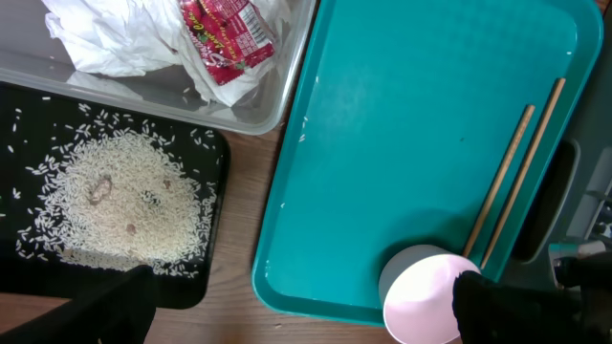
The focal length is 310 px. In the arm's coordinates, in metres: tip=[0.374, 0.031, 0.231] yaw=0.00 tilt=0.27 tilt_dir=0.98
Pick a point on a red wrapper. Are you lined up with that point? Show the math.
Red wrapper: at (230, 33)
Where the gripper would land: (271, 154)
Gap right in the picture ≈ -0.034 m
Gap up in the picture ≈ 0.109 m
Picture right, in the arm's axes = (cos(yaw), sin(yaw)) = (cos(0.00), sin(0.00)) = (1.000, 0.000)
Picture up, in the arm's axes = (-sin(yaw), cos(yaw)) = (0.000, 1.000)
Move = gap right × picture right + gap up × picture up = -0.034 × (1.000, 0.000) + 0.109 × (0.000, 1.000) = (-0.034, 0.109) m
New position = tip + move = (0.374, 0.031) + (-0.034, 0.109) = (0.340, 0.140) m
Length of the move = √((-0.034)² + 0.109²) = 0.114 m
Lined up (within 0.02 m)? 0.114 ≥ 0.02, so no
